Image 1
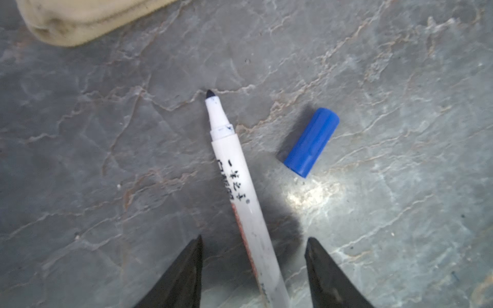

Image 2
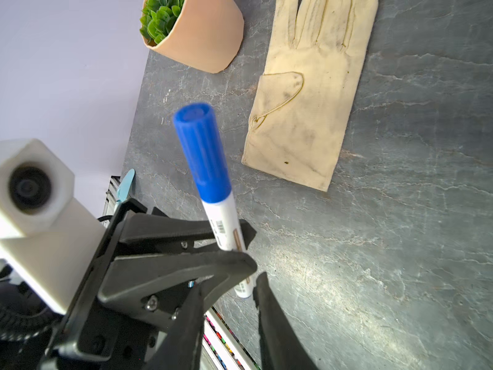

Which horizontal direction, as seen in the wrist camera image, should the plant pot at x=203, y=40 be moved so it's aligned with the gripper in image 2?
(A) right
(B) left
(A) right
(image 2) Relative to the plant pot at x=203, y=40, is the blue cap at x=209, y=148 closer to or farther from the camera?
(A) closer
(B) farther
(A) closer
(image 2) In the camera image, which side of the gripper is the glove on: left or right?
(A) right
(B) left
(A) right
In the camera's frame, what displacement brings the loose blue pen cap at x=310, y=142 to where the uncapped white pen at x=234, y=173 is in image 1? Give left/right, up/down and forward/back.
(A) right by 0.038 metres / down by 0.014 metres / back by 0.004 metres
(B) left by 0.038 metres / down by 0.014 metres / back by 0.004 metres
(B) left by 0.038 metres / down by 0.014 metres / back by 0.004 metres
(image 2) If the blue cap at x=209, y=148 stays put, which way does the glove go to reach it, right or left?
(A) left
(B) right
(A) left
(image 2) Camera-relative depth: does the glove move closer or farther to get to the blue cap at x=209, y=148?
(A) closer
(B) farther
(A) closer
